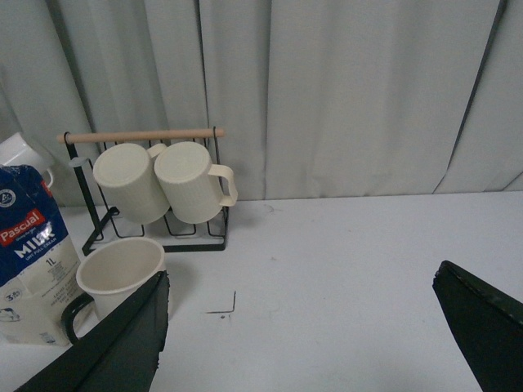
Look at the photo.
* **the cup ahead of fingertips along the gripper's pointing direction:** 231 mm.
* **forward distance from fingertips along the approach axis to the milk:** 167 mm.
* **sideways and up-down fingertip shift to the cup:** Left 190 mm, then down 216 mm.
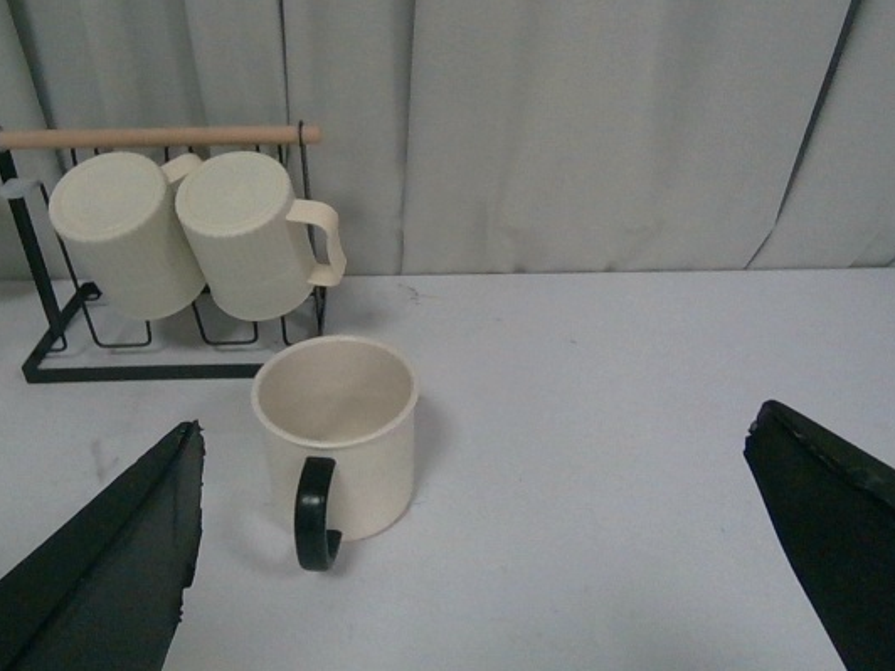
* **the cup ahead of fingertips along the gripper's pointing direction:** 266 mm.
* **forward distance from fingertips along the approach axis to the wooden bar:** 390 mm.
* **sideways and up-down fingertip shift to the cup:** Left 50 mm, then down 246 mm.
